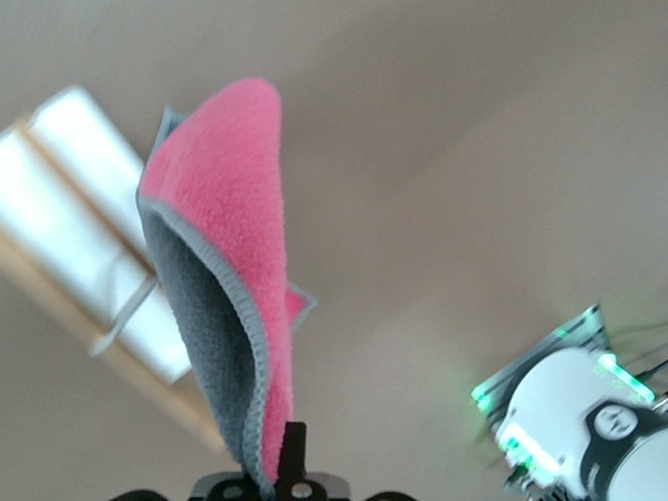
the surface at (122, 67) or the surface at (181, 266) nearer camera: the surface at (181, 266)
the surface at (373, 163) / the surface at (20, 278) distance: 309 mm
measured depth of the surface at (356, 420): 565 mm
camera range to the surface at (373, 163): 465 mm
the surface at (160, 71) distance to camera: 373 mm
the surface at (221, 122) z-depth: 162 mm
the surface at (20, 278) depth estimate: 384 mm
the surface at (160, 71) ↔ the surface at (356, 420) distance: 405 mm
